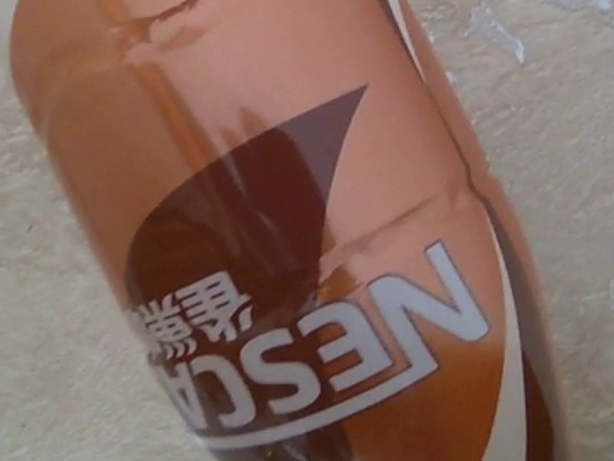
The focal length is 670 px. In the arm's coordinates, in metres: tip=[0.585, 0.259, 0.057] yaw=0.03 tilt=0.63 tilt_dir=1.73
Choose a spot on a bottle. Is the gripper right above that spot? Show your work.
Bottle: at (302, 227)
Spot straight below the gripper: (313, 397)
Gap right in the image ≈ 0.001 m
Gap up in the image ≈ 0.023 m
Image right, in the arm's axes = (cos(yaw), sin(yaw)) = (cos(0.03), sin(0.03)) = (1.000, 0.030)
Image up, in the arm's axes = (-sin(yaw), cos(yaw)) = (-0.030, 1.000)
Move = gap right * image right + gap up * image up = 0.001 * (1.000, 0.030) + 0.023 * (-0.030, 1.000) = (0.000, 0.023) m
New position = tip + move = (0.585, 0.259) + (0.000, 0.023) = (0.585, 0.282) m
Distance to move = sqrt(0.000^2 + 0.023^2) = 0.023 m
Lined up (within 0.02 m)? 0.023 >= 0.02, so no
